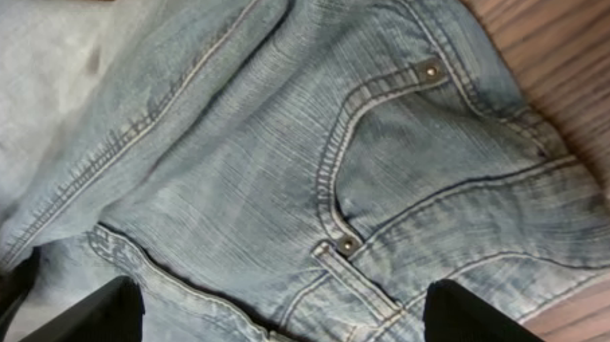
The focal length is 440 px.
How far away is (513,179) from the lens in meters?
0.171

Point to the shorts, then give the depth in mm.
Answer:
[300, 132], 198 mm

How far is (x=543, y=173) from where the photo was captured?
16.8 centimetres

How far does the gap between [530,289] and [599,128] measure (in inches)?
2.70

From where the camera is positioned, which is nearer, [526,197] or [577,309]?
[526,197]

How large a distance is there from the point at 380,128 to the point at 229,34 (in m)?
0.075

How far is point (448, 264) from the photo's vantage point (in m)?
0.191

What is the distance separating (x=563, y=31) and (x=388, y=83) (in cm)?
6.5

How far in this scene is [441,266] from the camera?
192 millimetres

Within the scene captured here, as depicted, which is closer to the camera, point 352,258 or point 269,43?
point 269,43

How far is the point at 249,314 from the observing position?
25.3 cm

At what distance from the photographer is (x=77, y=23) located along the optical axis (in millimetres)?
226

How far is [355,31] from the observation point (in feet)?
0.569

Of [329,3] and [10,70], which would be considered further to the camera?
[10,70]

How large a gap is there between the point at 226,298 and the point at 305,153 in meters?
0.107

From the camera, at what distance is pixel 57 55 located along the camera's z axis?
0.238 m

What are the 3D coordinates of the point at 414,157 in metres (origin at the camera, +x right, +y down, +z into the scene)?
(0.045, -0.006, 0.183)

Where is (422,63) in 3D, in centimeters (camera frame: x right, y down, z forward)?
(4.6, -4.3, 17.2)
